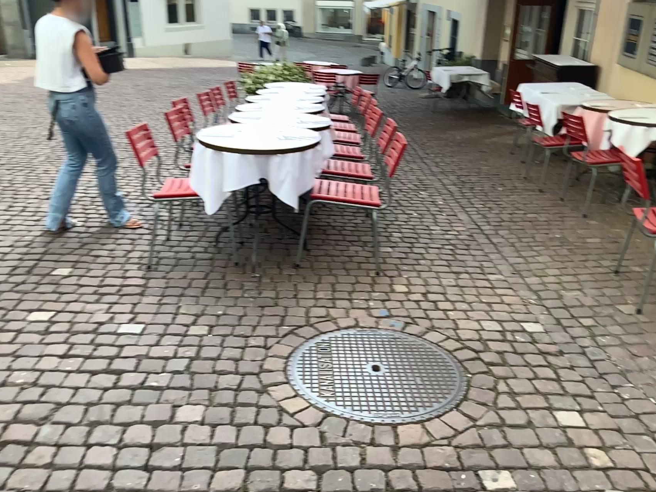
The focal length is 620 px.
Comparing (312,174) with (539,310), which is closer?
(539,310)

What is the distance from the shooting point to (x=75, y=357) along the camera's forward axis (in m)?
2.51

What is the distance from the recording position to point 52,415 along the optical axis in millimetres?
2138

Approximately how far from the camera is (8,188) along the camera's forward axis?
16.0ft

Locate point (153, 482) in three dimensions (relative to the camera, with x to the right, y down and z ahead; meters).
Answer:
(-0.53, 0.71, 1.86)

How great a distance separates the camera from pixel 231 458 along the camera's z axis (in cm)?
197

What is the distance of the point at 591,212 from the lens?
4958 millimetres

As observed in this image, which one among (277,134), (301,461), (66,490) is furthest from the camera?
(277,134)

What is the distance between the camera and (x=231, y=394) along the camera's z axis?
7.59ft

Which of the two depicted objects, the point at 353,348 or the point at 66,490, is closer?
the point at 66,490

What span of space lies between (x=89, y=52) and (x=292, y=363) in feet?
8.53

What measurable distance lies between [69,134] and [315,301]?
2067 mm

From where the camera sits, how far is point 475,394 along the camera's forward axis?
7.84ft

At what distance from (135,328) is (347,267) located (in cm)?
137

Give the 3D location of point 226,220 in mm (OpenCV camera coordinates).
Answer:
(-696, -171, 4204)

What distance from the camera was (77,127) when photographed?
12.9 feet

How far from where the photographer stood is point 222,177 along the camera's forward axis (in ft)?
11.1

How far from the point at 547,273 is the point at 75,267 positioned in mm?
2743

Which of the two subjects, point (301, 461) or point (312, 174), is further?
point (312, 174)

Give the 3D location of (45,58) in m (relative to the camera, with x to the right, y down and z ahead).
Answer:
(-1.81, -1.20, 3.95)

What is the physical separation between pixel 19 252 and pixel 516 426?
295 cm

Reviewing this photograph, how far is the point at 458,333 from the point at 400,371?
0.49m

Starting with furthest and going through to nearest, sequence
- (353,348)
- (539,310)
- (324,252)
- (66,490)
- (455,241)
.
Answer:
(455,241), (324,252), (539,310), (353,348), (66,490)
